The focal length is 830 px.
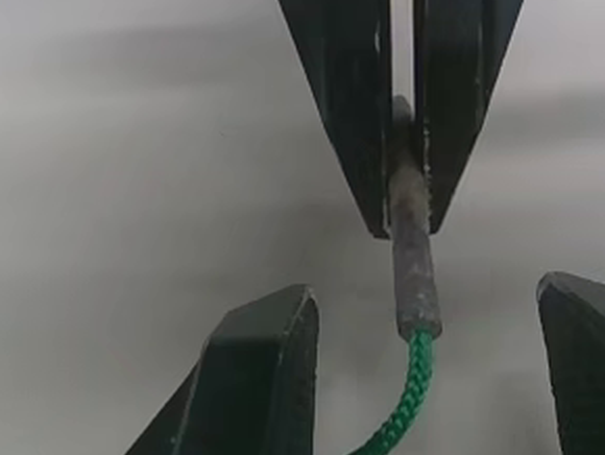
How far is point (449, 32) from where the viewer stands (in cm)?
10.5

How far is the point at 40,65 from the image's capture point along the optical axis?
0.577 feet

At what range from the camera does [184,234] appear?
0.138 m

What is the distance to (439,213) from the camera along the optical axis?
0.369 ft

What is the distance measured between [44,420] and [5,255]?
0.034 m

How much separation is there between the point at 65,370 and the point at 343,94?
58mm

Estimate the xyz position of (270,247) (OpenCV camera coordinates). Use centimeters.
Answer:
(-0.5, 0.3, 13.3)

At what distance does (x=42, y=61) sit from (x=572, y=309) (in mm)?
130

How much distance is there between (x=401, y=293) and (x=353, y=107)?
0.026 m

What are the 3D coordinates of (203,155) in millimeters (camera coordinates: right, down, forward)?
(-18, -13, 152)

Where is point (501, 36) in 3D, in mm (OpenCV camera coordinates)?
(26, -25, 106)

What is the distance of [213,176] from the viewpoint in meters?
0.147

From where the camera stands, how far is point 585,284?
9.2 centimetres

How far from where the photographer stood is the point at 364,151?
11.2cm

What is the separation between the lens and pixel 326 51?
10.6cm

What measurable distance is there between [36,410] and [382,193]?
0.059 meters

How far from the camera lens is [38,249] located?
0.141m

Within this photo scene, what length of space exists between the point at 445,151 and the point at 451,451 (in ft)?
0.131
